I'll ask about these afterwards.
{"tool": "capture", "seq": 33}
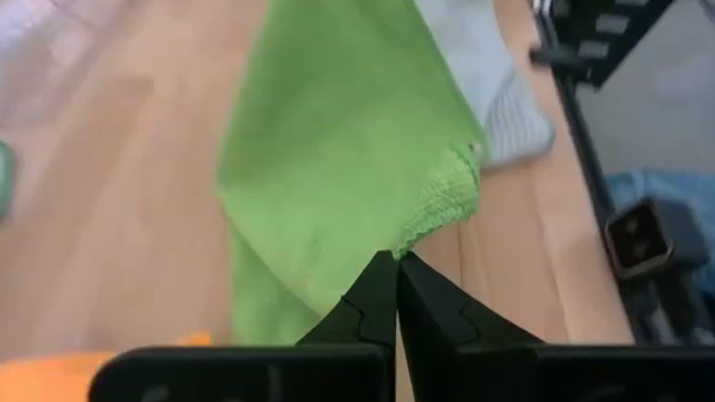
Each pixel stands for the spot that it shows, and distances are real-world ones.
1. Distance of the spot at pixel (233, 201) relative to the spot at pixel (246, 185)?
Somewhere around 1.5 centimeters.
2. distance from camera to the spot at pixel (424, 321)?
Somewhere near 7.3 centimeters.
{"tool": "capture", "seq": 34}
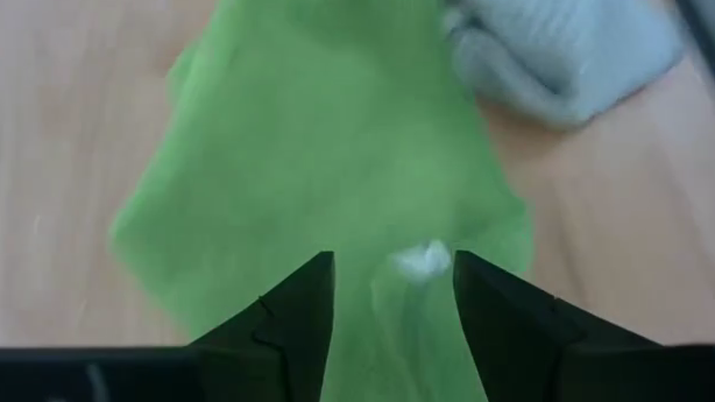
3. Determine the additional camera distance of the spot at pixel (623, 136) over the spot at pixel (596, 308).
Close to 3.0 centimeters.
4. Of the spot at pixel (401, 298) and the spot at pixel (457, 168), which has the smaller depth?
The spot at pixel (401, 298), by the look of it.
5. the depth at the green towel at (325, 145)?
About 16.8 centimeters from the camera.
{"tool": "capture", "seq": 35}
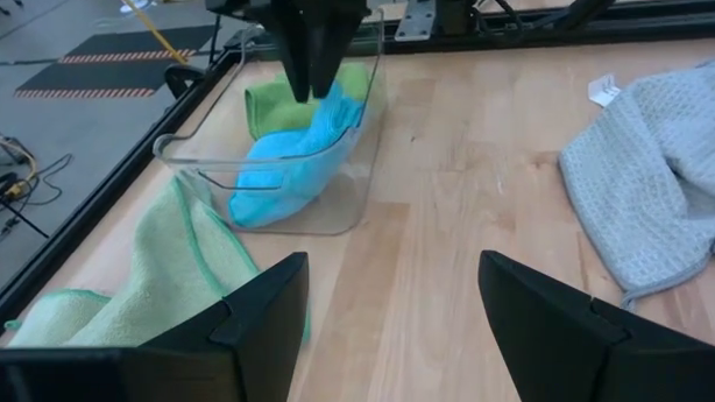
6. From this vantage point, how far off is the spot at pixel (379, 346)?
That's 26.9 centimeters.
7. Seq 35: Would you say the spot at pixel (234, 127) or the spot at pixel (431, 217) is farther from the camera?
The farther one is the spot at pixel (234, 127).
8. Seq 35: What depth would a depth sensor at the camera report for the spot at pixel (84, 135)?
Roughly 226.7 centimeters from the viewpoint.
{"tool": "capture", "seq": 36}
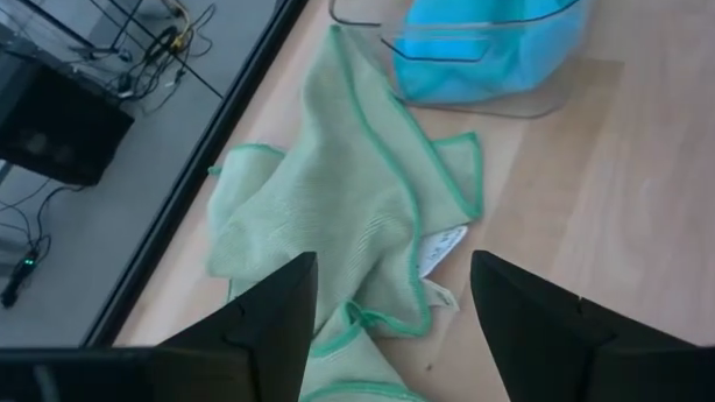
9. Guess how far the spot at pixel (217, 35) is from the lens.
Roughly 214.7 centimeters from the viewpoint.
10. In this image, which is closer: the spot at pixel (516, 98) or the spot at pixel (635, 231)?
Pretty sure it's the spot at pixel (635, 231).
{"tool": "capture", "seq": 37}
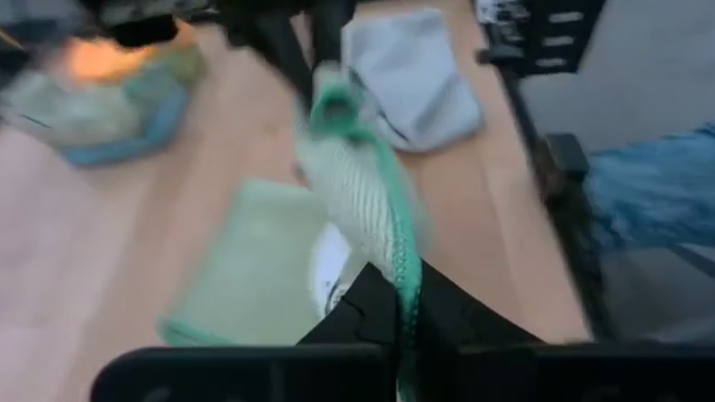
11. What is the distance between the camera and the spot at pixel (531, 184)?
Somewhere near 36.1 centimeters.
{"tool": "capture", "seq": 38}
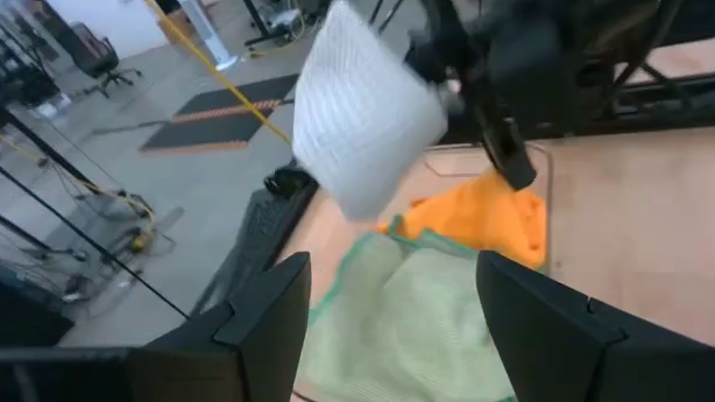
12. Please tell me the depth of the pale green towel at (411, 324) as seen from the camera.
The camera is 26.0 centimeters from the pale green towel at (411, 324).
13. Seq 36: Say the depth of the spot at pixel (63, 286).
193.0 centimeters.
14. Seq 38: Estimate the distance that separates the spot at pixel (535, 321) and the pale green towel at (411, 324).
Roughly 19.3 centimeters.
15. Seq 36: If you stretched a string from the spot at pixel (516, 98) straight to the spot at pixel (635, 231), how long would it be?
Estimated: 12.9 centimeters.
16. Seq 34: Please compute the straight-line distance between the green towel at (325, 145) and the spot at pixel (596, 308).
Looks like 13.2 centimeters.
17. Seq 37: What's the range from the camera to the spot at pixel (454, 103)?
Approximately 41.6 centimeters.
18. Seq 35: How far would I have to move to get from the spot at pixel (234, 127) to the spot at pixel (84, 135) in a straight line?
I get 232.8 centimeters.
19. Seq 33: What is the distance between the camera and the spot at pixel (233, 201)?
Somewhere near 24.5 centimeters.
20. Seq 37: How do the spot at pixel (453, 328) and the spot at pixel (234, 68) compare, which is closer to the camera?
The spot at pixel (453, 328), by the look of it.
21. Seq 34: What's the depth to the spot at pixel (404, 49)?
Roughly 18.5 centimeters.
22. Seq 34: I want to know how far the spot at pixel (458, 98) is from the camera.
About 18.1 centimeters from the camera.
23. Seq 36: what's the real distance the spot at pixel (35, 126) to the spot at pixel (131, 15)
Close to 113.6 centimeters.
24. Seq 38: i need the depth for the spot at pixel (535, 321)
7.7 centimeters or so.
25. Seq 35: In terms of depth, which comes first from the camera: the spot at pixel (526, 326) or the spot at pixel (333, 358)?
The spot at pixel (526, 326), I think.
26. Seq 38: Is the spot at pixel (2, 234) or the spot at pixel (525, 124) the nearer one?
The spot at pixel (525, 124), it seems.
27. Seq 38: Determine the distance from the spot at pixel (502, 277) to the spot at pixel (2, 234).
That's roughly 370.5 centimeters.
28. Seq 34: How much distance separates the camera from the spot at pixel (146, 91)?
Around 18.1 centimeters.
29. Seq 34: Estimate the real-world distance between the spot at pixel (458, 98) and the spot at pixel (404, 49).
About 3.6 centimeters.
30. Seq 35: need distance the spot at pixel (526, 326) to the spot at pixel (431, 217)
Around 25.9 centimeters, point to point.
